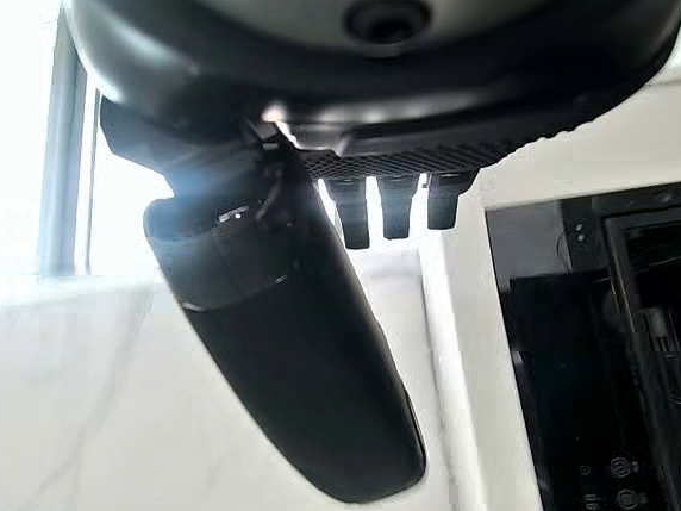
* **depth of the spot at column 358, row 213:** 14 centimeters
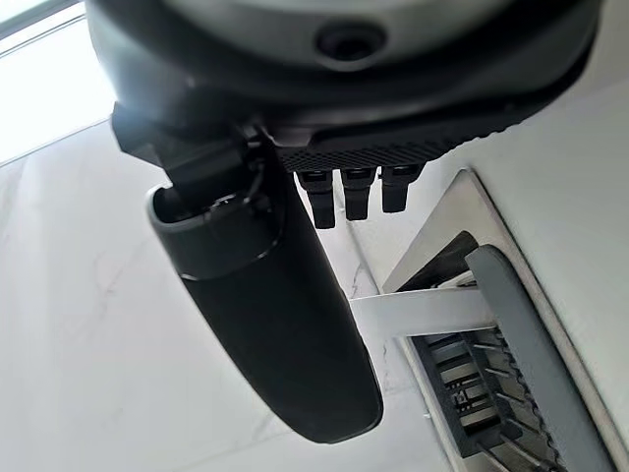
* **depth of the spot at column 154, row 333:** 57 centimeters
